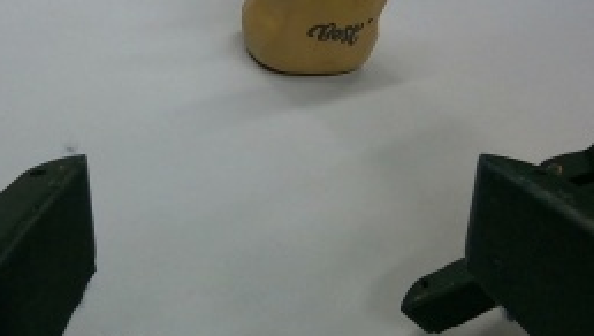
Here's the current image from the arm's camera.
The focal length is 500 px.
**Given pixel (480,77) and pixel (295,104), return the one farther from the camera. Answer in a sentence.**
Pixel (480,77) is deeper.

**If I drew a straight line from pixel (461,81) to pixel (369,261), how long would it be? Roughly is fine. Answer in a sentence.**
It's about 18 centimeters.

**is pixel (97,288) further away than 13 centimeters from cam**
Yes.

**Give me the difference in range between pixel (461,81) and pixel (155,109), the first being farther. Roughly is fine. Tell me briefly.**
Approximately 9 centimeters.

